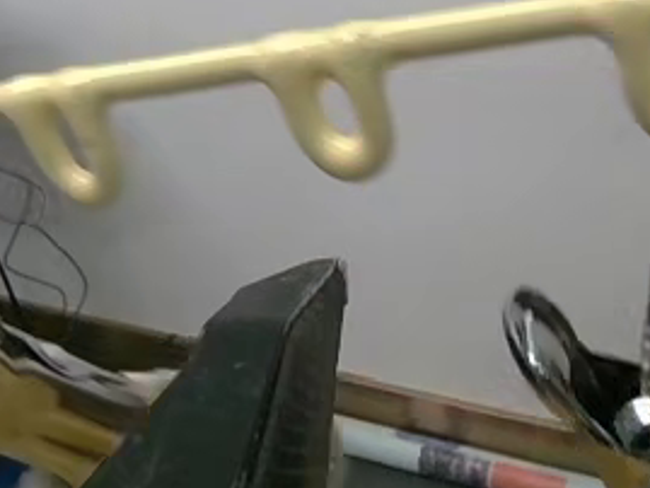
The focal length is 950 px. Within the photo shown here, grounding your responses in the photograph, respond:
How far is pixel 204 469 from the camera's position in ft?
0.231

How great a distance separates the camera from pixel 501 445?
3.845ft

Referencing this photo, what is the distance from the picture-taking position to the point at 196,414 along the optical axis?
0.075m

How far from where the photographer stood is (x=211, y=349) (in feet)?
0.269

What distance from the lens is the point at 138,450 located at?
0.073 metres
